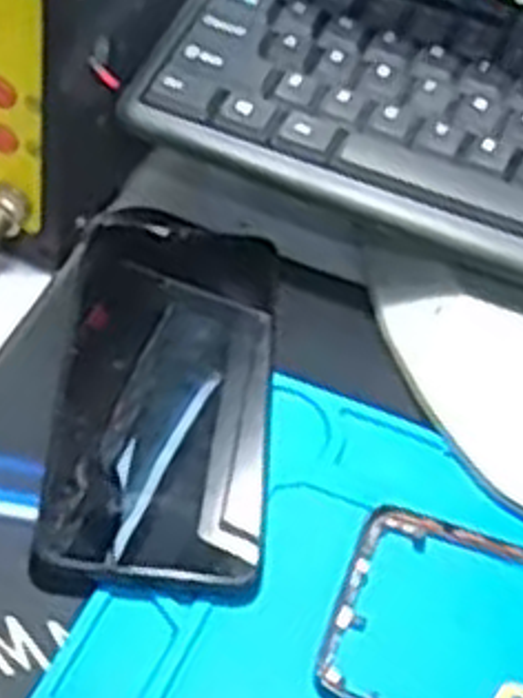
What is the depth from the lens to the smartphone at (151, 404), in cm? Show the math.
Edges: (166, 215), (138, 584)
Real size across the view ≈ 13.3 cm
Apparent size = √((166 - 138)² + (584 - 215)²) = 370 px
Focal length ≈ 1340 px
Depth = focal length · real size / apparent size = 1340 · 13.3 / 370 = 48.2 cm
